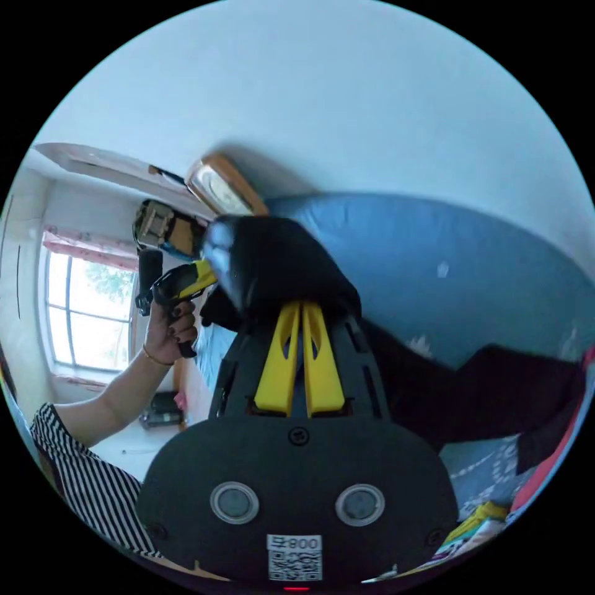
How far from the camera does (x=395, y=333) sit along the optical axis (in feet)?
0.822

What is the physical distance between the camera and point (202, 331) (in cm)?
78.2

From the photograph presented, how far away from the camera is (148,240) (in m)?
1.320

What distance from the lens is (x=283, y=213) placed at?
1.773 ft
